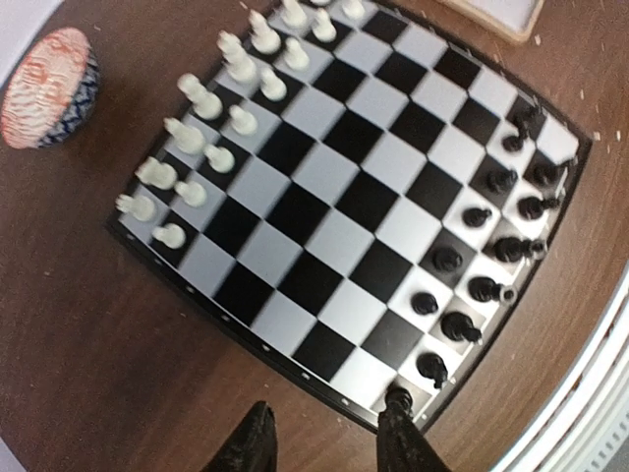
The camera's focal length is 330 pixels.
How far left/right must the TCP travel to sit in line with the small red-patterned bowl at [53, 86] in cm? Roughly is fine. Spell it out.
Twenty-three centimetres left.
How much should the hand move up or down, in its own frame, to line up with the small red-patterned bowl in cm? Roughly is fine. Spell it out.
Thirteen centimetres up.
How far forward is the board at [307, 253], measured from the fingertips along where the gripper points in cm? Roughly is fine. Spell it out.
Twelve centimetres.
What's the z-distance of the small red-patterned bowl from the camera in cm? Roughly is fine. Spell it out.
Nineteen centimetres.
